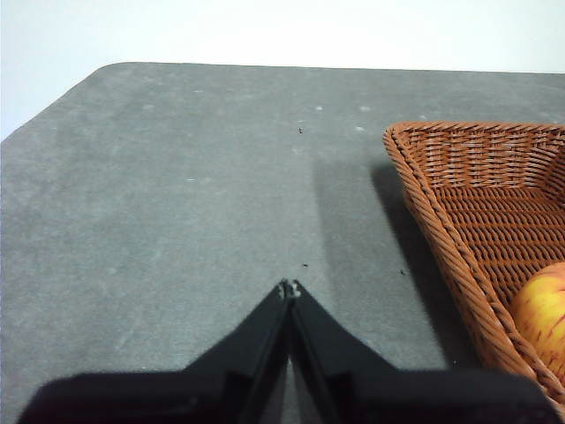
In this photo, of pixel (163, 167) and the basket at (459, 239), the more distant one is pixel (163, 167).
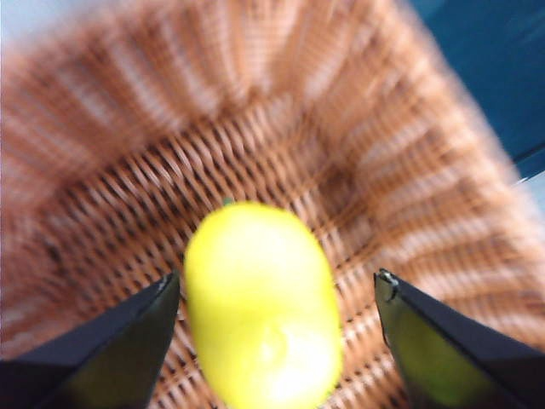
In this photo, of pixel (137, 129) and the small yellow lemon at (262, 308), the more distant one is pixel (137, 129).
